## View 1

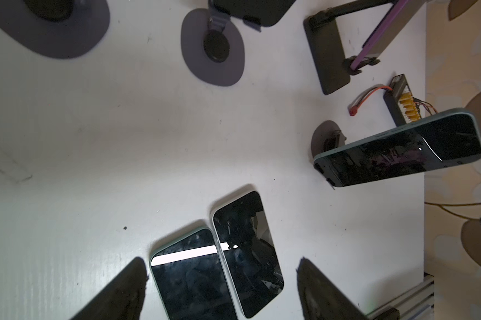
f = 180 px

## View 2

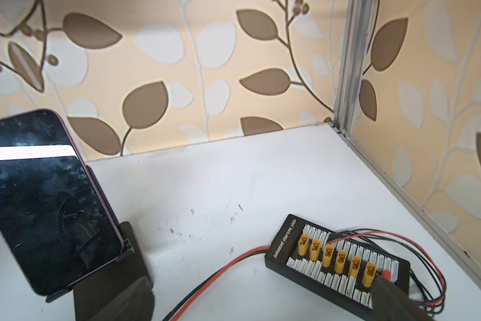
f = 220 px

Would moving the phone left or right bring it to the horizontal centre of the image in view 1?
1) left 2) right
1
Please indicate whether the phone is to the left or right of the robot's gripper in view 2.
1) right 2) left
2
